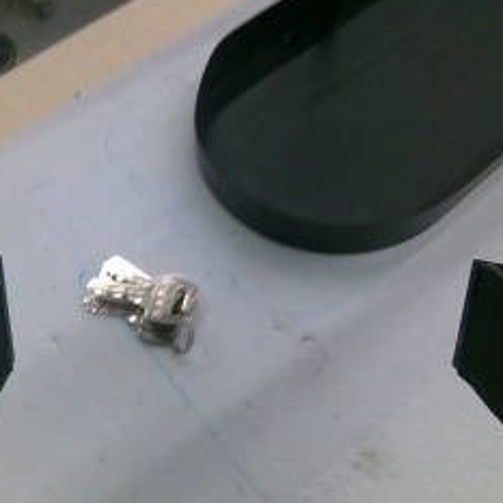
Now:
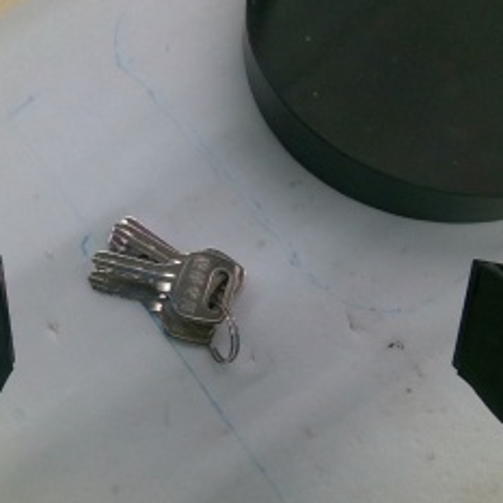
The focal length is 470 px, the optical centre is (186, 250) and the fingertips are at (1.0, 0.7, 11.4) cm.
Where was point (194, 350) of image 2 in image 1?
[161, 350]
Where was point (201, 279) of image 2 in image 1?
[167, 294]
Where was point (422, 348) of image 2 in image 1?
[326, 340]
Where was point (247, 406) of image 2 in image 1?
[202, 388]
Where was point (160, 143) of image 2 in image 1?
[137, 208]
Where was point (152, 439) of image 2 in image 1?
[129, 417]
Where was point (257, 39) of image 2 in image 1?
[205, 141]
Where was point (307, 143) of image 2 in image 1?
[242, 205]
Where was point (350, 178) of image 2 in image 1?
[273, 225]
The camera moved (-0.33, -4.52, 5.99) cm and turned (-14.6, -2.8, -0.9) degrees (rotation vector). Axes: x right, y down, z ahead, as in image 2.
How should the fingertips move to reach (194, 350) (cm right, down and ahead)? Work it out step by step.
Match in image 1: (161, 350)
Lens distortion: small
With the camera's turn undone = (161, 350) rotated by (14.6, 2.8, 0.9) degrees = (184, 228)
Disparity in y = 228 - 350 = -122 px
Pixels from centre = 228 - 250 = -22 px
Depth = (focal length · move down - pixels from centre · move ahead) / disparity = (470 · (-4.52) - (-22) · 5.99) / (-122) = (-2124.4 - (-131.78)) / (-122) = -1992.62 / (-122) = 16.3 cm
Right of the camera = (x - centre x) · depth / focal length = (194 - 186) · 16.3 / 470 = 0.3 cm
Down from the camera = (y - centre y) · depth / focal length = (350 - 250) · 16.3 / 470 = 3.5 cm
From the fingertips = (right, down, depth) - fingertips = (0.3, 3.5, 16.3) - (1.0, 0.7, 11.4) = (-0.7, 2.8, 4.9) cm
Between the fingers? no
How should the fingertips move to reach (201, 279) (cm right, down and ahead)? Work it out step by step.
Match in image 1: (167, 294)
Lens distortion: small
With the camera's turn undone = (167, 294) rotated by (14.6, 2.8, 0.9) degrees = (190, 173)
Disparity in y = 173 - 279 = -106 px
Pixels from centre = 173 - 250 = -77 px
Depth = (focal length · move down - pixels from centre · move ahead) / disparity = (470 · (-4.52) - (-77) · 5.99) / (-106) = (-2124.4 - (-461.23)) / (-106) = -1663.17 / (-106) = 15.7 cm
Right of the camera = (x - centre x) · depth / focal length = (201 - 186) · 15.7 / 470 = 0.5 cm
Down from the camera = (y - centre y) · depth / focal length = (279 - 250) · 15.7 / 470 = 1.0 cm
From the fingertips = (right, down, depth) - fingertips = (0.5, 1.0, 15.7) - (1.0, 0.7, 11.4) = (-0.5, 0.3, 4.3) cm
Between the fingers? no
